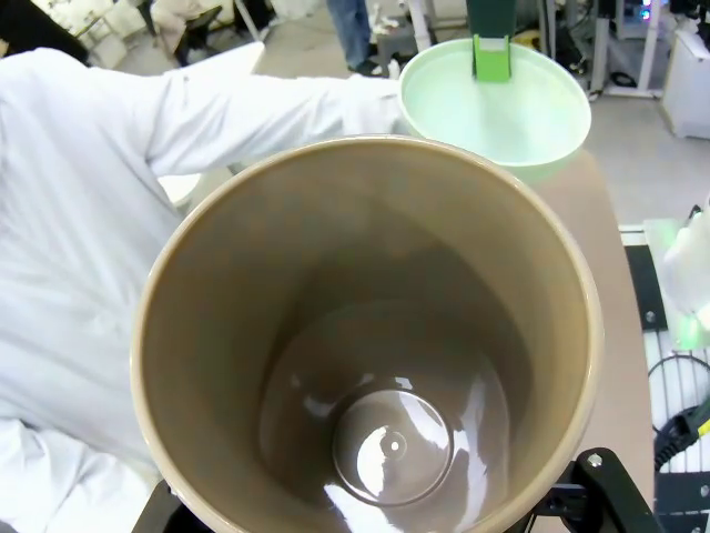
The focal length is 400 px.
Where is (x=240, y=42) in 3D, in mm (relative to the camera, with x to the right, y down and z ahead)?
(-986, -1980, 2723)

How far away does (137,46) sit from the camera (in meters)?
3.503

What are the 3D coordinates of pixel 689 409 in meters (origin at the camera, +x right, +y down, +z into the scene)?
(0.470, 0.174, 0.419)

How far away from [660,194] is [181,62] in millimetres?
3232

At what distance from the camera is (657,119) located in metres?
1.482

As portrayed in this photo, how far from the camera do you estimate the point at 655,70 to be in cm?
158.9

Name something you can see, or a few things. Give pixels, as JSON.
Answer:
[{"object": "brown cup", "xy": [377, 365]}]

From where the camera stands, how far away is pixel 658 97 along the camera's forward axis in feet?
4.935

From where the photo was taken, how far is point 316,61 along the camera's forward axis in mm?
2332

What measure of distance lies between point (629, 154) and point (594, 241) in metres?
1.436

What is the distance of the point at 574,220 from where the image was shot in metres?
0.468

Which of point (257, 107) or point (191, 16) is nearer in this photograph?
point (257, 107)

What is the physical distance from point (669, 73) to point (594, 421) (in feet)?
6.248

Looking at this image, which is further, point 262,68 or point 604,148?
point 262,68

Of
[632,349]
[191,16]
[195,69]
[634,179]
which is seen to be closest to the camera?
[632,349]

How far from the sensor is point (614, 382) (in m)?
0.371

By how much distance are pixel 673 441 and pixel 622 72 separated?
2.091 metres

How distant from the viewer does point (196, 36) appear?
2520 mm
